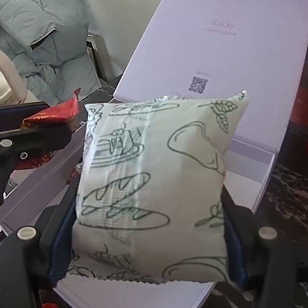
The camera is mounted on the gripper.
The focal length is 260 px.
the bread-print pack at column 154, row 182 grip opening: 5.2cm
